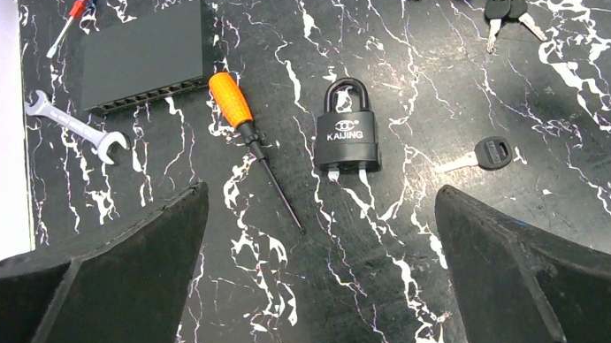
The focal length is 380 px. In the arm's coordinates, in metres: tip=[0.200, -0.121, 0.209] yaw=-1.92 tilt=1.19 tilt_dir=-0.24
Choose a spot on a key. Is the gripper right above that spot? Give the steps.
Key: at (489, 153)
Where the gripper would land: (383, 230)
Offset right in the picture ~ 0.092 m
Offset up in the picture ~ 0.061 m
Picture right, in the arm's axes = (cos(yaw), sin(yaw)) = (cos(-1.92), sin(-1.92)) = (-0.342, -0.940)
Picture up, in the arm's axes = (-sin(yaw), cos(yaw)) = (0.940, -0.342)
Move = offset right * picture right + offset up * picture up = 0.092 * (-0.342, -0.940) + 0.061 * (0.940, -0.342) = (0.026, -0.107) m
Target = tip + move = (0.200, -0.121) + (0.026, -0.107) = (0.226, -0.228) m
Distance to move = sqrt(0.026**2 + (-0.107)**2) = 0.110 m
Lined up (within 0.02 m)? 0.110 >= 0.02, so no
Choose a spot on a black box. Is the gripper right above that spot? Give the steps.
Black box: at (142, 54)
Where the gripper would land: (383, 230)
Offset right in the picture ~ -0.255 m
Offset up in the picture ~ 0.195 m
Picture right, in the arm's axes = (cos(yaw), sin(yaw)) = (cos(-1.92), sin(-1.92)) = (-0.342, -0.940)
Picture up, in the arm's axes = (-sin(yaw), cos(yaw)) = (0.940, -0.342)
Move = offset right * picture right + offset up * picture up = -0.255 * (-0.342, -0.940) + 0.195 * (0.940, -0.342) = (0.271, 0.173) m
Target = tip + move = (0.200, -0.121) + (0.271, 0.173) = (0.471, 0.052) m
Distance to move = sqrt(0.271**2 + 0.173**2) = 0.322 m
Lined up (within 0.02 m)? 0.322 >= 0.02, so no
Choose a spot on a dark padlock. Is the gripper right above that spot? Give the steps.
Dark padlock: at (346, 135)
Where the gripper would land: (383, 230)
Offset right in the picture ~ -0.026 m
Offset up in the picture ~ 0.079 m
Picture right, in the arm's axes = (cos(yaw), sin(yaw)) = (cos(-1.92), sin(-1.92)) = (-0.342, -0.940)
Picture up, in the arm's axes = (-sin(yaw), cos(yaw)) = (0.940, -0.342)
Move = offset right * picture right + offset up * picture up = -0.026 * (-0.342, -0.940) + 0.079 * (0.940, -0.342) = (0.083, -0.003) m
Target = tip + move = (0.200, -0.121) + (0.083, -0.003) = (0.283, -0.124) m
Distance to move = sqrt(0.083**2 + (-0.003)**2) = 0.083 m
Lined up (within 0.02 m)? 0.083 >= 0.02, so no
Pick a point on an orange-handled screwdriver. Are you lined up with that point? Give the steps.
Orange-handled screwdriver: at (237, 111)
Where the gripper would land: (383, 230)
Offset right in the picture ~ -0.134 m
Offset up in the picture ~ 0.115 m
Picture right, in the arm's axes = (cos(yaw), sin(yaw)) = (cos(-1.92), sin(-1.92)) = (-0.342, -0.940)
Picture up, in the arm's axes = (-sin(yaw), cos(yaw)) = (0.940, -0.342)
Move = offset right * picture right + offset up * picture up = -0.134 * (-0.342, -0.940) + 0.115 * (0.940, -0.342) = (0.154, 0.087) m
Target = tip + move = (0.200, -0.121) + (0.154, 0.087) = (0.354, -0.034) m
Distance to move = sqrt(0.154**2 + 0.087**2) = 0.177 m
Lined up (within 0.02 m)? 0.177 >= 0.02, so no
